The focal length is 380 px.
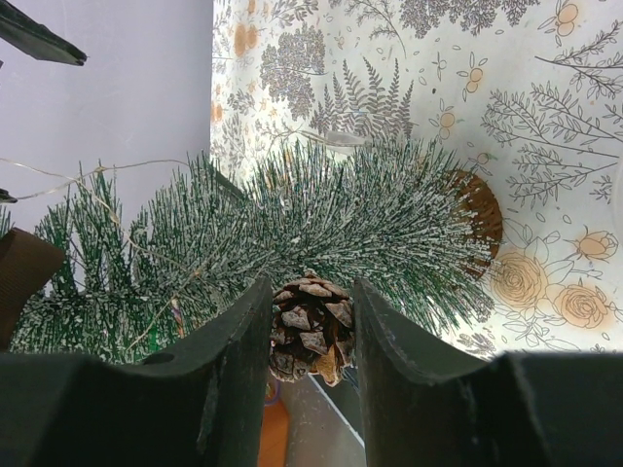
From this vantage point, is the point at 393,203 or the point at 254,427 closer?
the point at 254,427

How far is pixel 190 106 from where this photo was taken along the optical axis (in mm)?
760

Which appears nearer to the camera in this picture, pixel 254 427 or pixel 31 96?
pixel 254 427

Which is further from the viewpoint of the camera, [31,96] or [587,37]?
[31,96]

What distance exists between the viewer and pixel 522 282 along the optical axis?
25.9 centimetres

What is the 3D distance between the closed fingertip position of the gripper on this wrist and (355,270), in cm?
6.7

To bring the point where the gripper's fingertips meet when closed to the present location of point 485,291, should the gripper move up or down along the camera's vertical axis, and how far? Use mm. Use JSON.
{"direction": "down", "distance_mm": 21}

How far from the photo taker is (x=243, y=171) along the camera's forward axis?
616 millimetres

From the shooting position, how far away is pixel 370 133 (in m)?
0.362

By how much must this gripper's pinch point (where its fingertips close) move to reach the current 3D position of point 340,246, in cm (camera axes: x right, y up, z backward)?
(1.5, 1.5, -5.5)

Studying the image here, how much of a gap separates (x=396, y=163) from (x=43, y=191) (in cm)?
70.9

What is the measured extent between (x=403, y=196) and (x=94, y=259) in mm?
163

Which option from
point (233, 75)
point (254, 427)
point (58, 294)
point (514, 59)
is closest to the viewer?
point (254, 427)

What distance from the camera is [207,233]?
18.6 centimetres

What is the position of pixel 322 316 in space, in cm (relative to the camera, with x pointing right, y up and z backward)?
(0.3, -2.9, -13.8)

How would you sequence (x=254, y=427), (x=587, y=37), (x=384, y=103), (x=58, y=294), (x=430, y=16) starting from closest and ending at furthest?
(x=254, y=427) → (x=58, y=294) → (x=587, y=37) → (x=430, y=16) → (x=384, y=103)

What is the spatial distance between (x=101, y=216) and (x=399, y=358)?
158mm

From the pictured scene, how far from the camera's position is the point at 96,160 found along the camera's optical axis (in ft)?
2.340

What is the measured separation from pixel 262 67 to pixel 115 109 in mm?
341

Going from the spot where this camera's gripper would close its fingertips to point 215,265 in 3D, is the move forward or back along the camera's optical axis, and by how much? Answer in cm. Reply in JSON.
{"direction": "forward", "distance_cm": 4.0}

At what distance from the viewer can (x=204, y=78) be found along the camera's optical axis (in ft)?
2.462

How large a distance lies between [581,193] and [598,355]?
0.233 metres

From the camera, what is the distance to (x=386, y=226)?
213 millimetres

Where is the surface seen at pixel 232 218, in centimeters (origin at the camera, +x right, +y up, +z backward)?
(-4.1, 0.9, -18.7)

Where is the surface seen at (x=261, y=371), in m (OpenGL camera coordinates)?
(-0.014, -0.035, -0.101)

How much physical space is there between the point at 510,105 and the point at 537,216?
0.075m

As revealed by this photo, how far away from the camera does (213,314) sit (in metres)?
0.197
